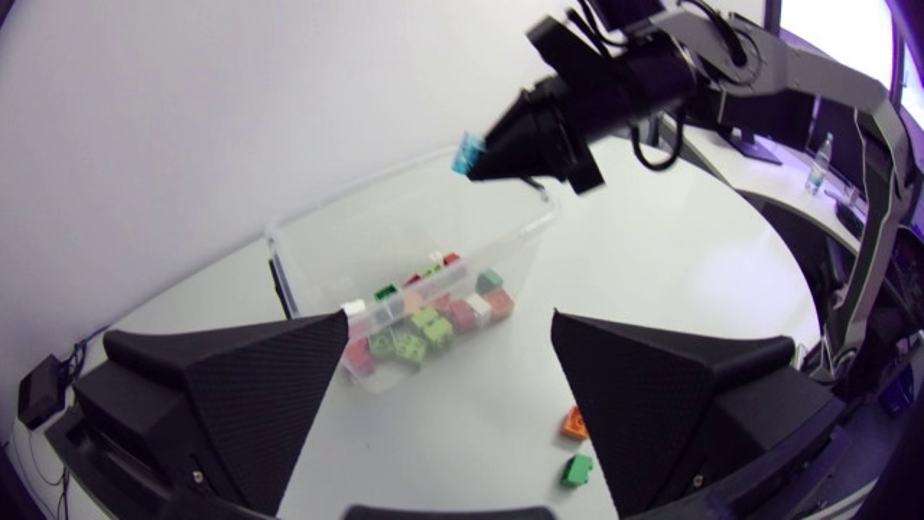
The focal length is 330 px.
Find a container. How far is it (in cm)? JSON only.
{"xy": [409, 252], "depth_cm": 45.9}
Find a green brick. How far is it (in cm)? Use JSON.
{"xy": [575, 477], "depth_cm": 23.9}
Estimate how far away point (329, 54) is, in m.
0.50
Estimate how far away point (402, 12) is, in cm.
54.0
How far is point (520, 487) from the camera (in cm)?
26.1
